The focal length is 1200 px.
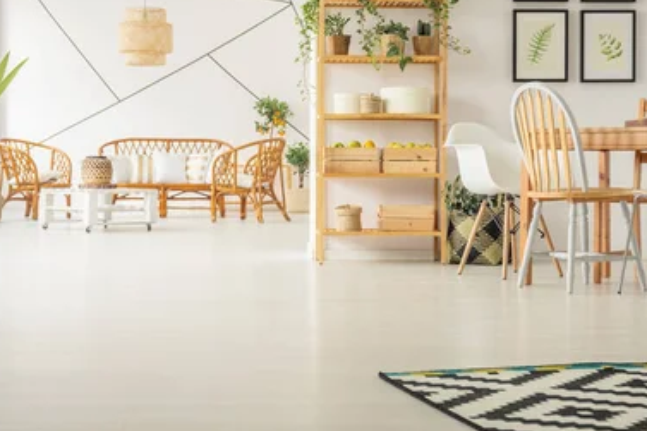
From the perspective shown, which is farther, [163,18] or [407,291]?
[163,18]

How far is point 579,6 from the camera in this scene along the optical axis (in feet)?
21.7

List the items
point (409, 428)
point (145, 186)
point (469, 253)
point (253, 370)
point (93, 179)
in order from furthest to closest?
point (145, 186), point (93, 179), point (469, 253), point (253, 370), point (409, 428)

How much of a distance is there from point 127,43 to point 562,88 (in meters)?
5.22

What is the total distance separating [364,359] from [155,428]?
0.93 meters

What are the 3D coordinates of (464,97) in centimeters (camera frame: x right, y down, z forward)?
(77, -65, 660)

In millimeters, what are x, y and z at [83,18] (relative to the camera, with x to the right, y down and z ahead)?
(-2482, -2038, 12384)

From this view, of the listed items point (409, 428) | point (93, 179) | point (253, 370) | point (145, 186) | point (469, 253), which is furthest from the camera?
point (145, 186)

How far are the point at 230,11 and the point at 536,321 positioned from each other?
905cm

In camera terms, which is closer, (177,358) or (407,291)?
(177,358)

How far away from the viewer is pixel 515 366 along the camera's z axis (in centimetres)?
306

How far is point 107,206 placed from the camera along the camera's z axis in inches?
371

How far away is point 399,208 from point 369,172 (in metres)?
0.24

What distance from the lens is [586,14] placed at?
6601 mm

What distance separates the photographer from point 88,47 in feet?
40.7

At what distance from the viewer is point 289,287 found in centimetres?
506

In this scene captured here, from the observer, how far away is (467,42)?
21.6 ft

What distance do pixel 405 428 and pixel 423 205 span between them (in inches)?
159

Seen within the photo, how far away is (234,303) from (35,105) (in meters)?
8.43

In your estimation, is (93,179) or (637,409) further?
(93,179)

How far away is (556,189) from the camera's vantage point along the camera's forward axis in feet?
16.6

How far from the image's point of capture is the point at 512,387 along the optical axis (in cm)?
276

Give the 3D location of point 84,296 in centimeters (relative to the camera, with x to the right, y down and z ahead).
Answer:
(-93, 31, 471)
